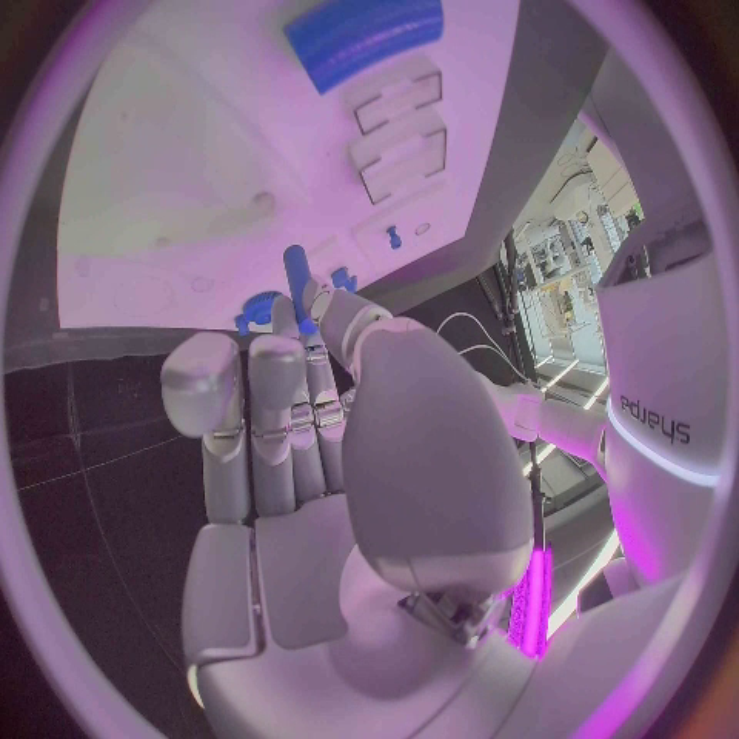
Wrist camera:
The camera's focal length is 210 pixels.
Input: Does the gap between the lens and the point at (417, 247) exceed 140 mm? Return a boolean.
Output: true
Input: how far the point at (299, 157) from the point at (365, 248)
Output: 147 mm
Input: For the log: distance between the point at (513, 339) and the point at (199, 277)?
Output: 856 mm
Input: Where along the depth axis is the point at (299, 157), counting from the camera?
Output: 109 mm
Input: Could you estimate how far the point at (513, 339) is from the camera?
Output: 639 mm
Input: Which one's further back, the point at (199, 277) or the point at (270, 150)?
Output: the point at (199, 277)
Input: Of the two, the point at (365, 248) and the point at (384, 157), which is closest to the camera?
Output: the point at (384, 157)
